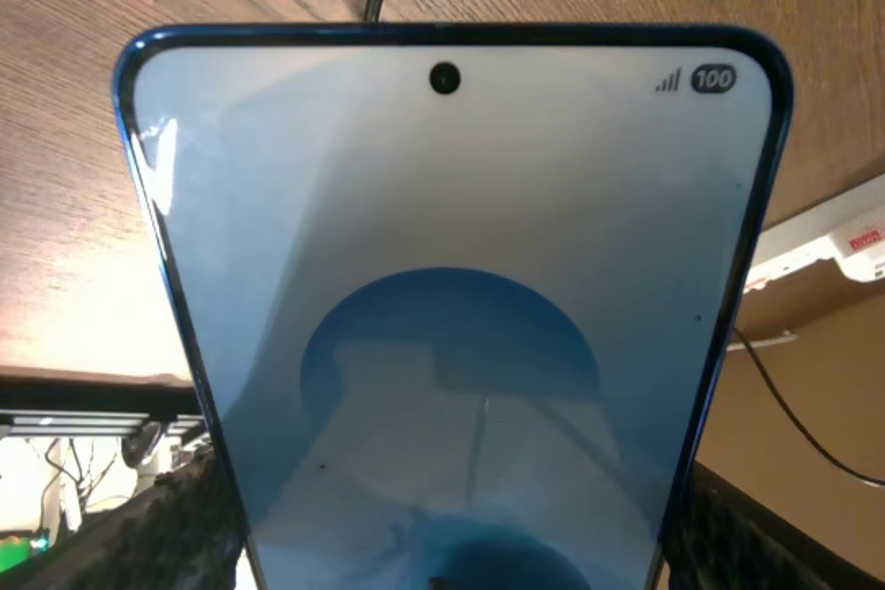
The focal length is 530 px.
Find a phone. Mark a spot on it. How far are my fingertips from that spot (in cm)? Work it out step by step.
Where the fingertips would meet: pixel (457, 484), depth ≈ 9.5 cm
Phone: pixel (453, 199), depth ≈ 6.5 cm
Forward = object depth - fingertip depth = 6.5 - 9.5 = -3.0 cm
Right of the fingertips ≈ 0.0 cm
Down from the fingertips ≈ -4.6 cm
Straight-line distance = √(forward² + right² + down²) = √((-3.0)² + 0.0² + (-4.6)²) = 5.5 cm
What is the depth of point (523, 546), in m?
0.091
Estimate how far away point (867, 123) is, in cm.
31.6
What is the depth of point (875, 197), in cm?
37.7
